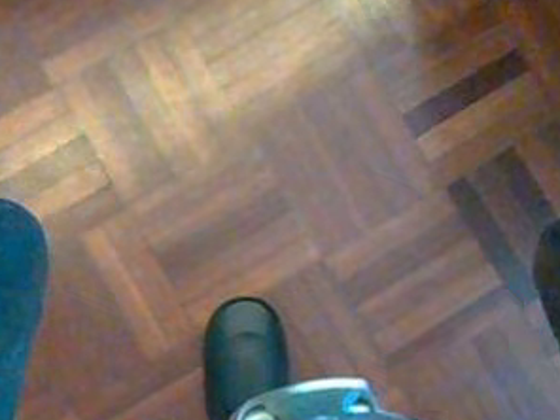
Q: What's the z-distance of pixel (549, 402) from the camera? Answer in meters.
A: 0.672 meters
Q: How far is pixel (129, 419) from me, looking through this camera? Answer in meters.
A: 0.644 meters
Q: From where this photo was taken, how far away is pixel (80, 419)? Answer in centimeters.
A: 64.0 centimeters
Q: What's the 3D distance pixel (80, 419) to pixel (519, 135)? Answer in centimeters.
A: 45.6 centimeters
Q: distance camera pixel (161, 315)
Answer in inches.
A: 25.6 inches
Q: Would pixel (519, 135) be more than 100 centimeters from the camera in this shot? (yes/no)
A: No
